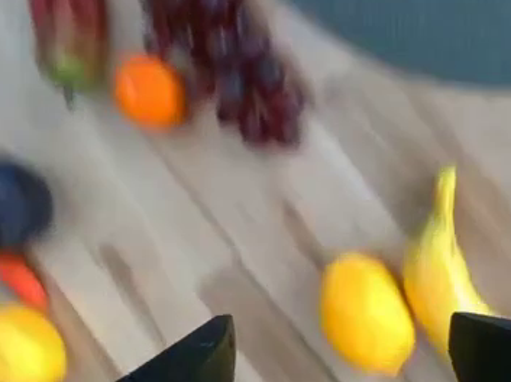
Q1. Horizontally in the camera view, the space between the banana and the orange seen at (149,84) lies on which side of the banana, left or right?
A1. left

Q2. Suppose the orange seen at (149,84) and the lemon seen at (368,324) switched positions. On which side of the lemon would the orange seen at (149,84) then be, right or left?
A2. right

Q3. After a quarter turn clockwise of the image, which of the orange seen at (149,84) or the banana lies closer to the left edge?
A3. the banana

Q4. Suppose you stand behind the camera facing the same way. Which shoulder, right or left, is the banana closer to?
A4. right

